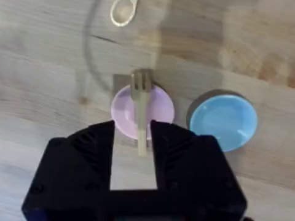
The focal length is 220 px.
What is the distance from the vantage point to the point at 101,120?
0.301 metres

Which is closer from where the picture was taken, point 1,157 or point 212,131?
point 212,131

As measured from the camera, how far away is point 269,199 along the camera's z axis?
1.128 ft

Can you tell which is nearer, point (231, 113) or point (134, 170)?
point (231, 113)

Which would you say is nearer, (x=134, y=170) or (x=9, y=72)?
(x=9, y=72)

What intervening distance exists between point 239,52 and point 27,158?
1.075ft

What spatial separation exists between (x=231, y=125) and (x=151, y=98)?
10.6cm

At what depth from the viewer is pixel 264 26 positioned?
24.4 centimetres

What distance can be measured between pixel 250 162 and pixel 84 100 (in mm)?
239

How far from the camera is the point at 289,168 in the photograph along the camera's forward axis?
31.9cm

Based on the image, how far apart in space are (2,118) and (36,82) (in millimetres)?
83

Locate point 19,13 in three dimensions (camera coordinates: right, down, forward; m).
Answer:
(-0.146, -0.111, 0.246)

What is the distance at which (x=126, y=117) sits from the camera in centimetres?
28.9

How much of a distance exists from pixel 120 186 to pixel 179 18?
254 millimetres

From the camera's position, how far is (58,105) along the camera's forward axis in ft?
0.965

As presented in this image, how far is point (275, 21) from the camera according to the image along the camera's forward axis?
241 mm

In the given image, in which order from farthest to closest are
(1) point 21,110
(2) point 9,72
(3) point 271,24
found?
(1) point 21,110 > (2) point 9,72 > (3) point 271,24

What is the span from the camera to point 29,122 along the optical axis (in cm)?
30.8

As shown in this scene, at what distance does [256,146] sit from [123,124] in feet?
0.580

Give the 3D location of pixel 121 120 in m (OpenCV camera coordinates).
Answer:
(-0.034, 0.013, 0.290)

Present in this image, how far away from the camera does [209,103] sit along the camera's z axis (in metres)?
0.275

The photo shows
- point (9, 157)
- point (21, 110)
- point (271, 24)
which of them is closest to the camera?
point (271, 24)

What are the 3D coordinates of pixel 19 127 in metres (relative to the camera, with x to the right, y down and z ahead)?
(-0.184, 0.025, 0.312)
